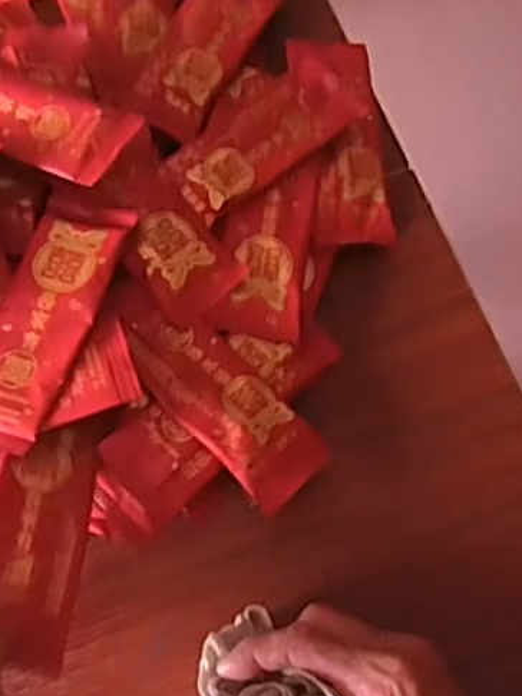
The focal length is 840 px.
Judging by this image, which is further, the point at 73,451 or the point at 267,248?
the point at 267,248

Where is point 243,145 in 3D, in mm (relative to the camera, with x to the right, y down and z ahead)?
(-10, -107, 461)

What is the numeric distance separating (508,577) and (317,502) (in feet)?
0.34

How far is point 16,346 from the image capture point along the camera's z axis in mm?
388

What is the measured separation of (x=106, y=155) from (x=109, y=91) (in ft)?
0.33

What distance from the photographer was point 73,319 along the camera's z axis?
0.39 meters

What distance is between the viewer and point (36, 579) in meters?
0.35

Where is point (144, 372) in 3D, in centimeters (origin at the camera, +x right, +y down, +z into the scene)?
(-5.7, 1.2, 40.7)

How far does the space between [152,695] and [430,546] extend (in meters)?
0.16

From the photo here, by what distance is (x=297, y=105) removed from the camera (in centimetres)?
47.9

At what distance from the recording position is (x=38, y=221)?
0.42m

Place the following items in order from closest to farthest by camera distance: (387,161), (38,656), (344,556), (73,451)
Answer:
(38,656) < (73,451) < (344,556) < (387,161)

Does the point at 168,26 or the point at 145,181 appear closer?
the point at 145,181

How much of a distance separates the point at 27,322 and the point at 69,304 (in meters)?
0.02

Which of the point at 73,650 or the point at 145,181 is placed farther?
the point at 145,181

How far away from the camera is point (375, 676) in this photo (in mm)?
329

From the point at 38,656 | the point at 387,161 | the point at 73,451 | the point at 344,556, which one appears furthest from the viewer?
the point at 387,161

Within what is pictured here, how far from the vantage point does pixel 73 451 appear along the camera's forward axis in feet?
1.26

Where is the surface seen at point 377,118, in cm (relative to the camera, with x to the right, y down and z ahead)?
(6.6, -13.0, 50.0)

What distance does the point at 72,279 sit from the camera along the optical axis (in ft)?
1.32

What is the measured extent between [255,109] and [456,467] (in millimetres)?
221

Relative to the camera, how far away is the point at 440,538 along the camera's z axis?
435 millimetres

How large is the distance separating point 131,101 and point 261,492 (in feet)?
0.77
